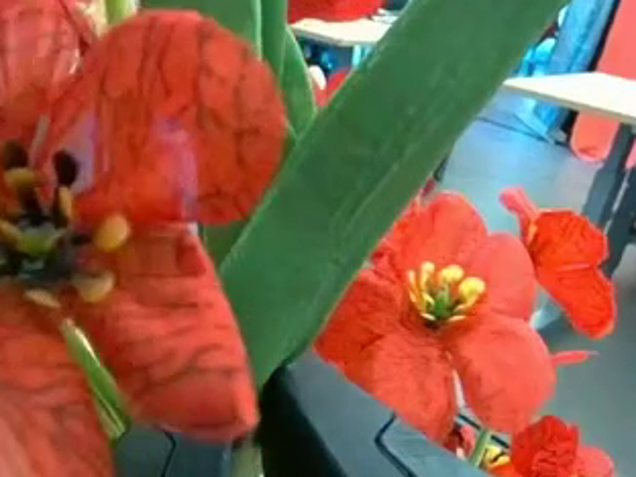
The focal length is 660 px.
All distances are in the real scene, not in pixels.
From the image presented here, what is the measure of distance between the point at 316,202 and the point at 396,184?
0.011 m

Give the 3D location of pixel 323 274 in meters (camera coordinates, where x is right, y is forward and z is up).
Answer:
(0.000, 0.092, -0.005)

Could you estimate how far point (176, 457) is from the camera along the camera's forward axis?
6.4 cm

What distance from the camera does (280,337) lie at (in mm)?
92

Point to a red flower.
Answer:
(15, 243)

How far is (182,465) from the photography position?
0.062 metres

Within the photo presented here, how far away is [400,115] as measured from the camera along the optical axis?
88mm

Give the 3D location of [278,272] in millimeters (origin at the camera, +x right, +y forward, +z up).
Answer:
(-6, 91, -5)

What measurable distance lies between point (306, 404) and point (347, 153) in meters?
0.032

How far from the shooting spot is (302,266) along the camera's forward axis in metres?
0.091

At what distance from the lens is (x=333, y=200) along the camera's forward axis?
9.0 centimetres

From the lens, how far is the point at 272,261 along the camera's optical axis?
0.296 feet

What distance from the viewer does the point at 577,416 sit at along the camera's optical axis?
7.001ft
